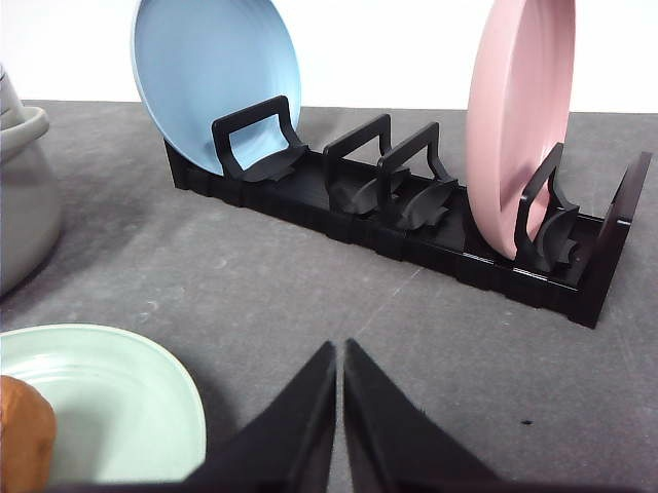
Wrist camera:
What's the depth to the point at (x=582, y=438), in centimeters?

23.5cm

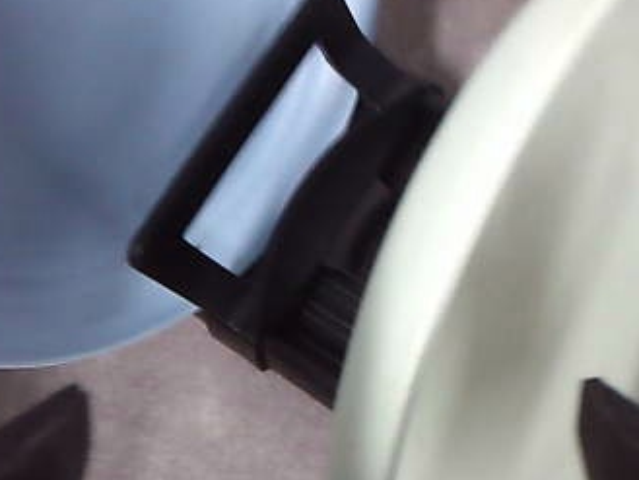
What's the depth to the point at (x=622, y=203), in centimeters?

18.1cm

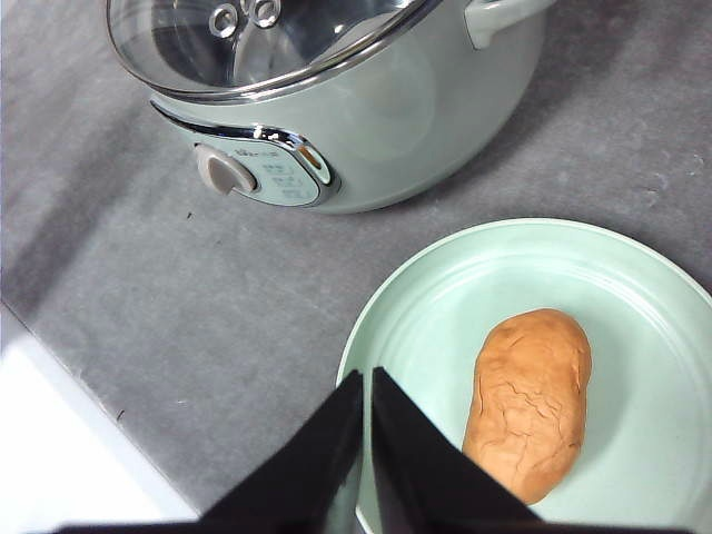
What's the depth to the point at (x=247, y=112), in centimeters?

24.0cm

